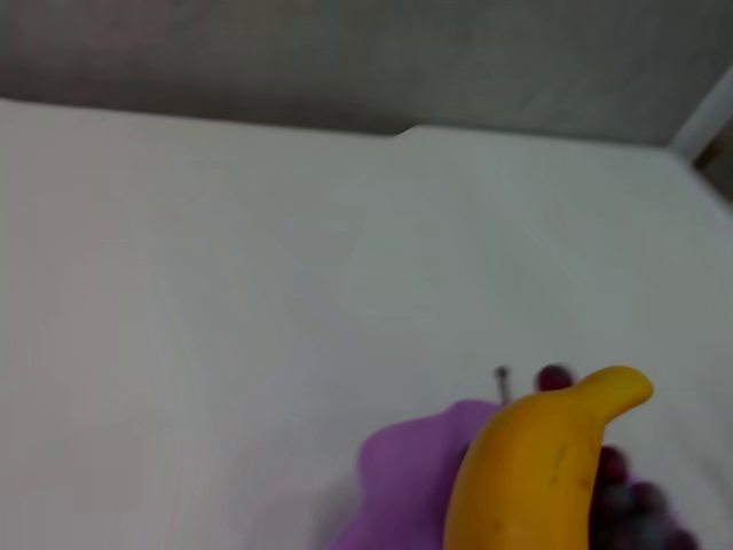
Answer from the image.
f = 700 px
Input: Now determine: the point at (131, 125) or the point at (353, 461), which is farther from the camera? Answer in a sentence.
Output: In this photo, of the point at (131, 125) and the point at (353, 461), the more distant one is the point at (131, 125).
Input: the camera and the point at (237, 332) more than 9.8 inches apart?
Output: yes
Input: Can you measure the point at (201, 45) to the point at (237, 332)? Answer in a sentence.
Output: A string stretched from the point at (201, 45) to the point at (237, 332) would measure 9.9 inches.
